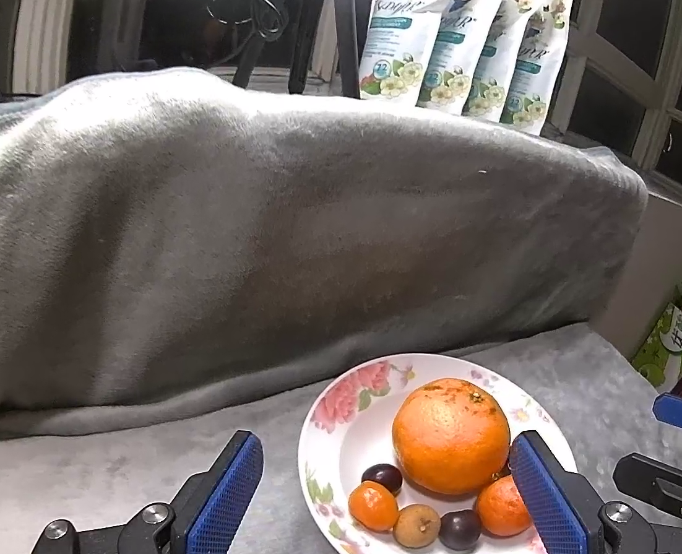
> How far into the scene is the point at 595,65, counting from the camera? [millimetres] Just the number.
1032
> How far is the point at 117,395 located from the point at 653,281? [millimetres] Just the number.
711
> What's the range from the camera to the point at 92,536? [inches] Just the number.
2.5
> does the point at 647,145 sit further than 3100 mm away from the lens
no
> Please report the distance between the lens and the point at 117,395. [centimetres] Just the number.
22.6
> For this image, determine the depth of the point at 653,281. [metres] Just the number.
0.465
